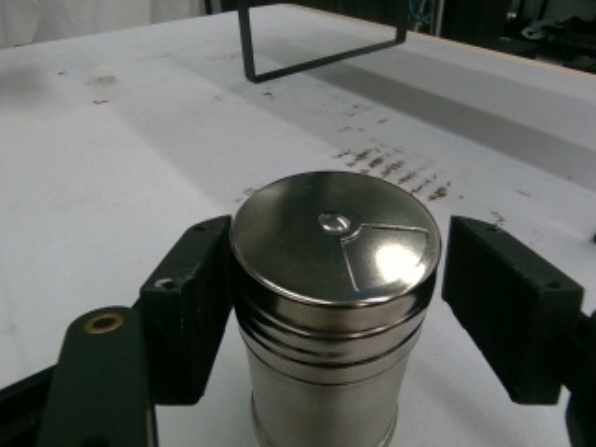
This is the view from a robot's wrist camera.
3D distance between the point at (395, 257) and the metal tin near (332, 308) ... 1.3 centimeters.
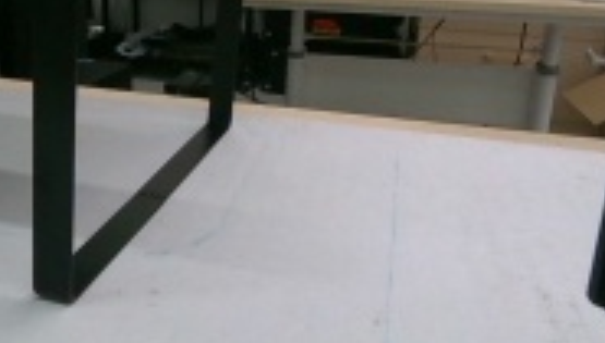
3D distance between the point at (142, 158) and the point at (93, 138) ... 4.3 centimeters.
